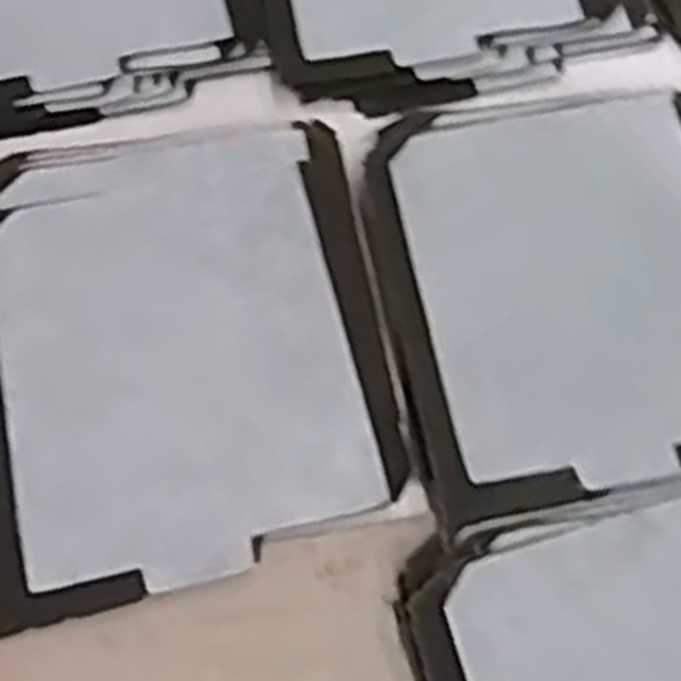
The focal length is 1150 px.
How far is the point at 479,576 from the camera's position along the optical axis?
0.345 m

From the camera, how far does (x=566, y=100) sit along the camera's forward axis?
418 mm

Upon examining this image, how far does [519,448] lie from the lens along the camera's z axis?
0.362m

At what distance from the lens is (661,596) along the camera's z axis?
34.2 centimetres

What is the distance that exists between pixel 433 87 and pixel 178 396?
15.1cm

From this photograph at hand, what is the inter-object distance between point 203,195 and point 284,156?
33mm

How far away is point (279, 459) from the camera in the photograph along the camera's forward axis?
354 mm

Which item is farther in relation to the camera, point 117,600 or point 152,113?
point 152,113

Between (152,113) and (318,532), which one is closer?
(318,532)

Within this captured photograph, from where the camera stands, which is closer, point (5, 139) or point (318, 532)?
point (318, 532)

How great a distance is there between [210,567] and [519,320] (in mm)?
127

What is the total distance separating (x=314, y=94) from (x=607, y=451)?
0.166m

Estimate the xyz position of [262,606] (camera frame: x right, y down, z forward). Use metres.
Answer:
(-0.023, 0.077, 0.346)

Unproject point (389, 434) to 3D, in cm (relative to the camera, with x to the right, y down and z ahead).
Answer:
(1.5, 2.8, 35.7)

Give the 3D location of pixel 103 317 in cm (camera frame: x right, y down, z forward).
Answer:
(-7.6, -0.8, 37.0)

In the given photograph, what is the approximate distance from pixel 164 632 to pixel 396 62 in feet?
0.706

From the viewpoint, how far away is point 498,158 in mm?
405

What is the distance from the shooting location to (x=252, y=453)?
1.165 feet

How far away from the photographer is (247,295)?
0.377 m

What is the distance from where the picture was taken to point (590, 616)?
34.0 centimetres

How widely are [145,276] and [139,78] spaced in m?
0.084
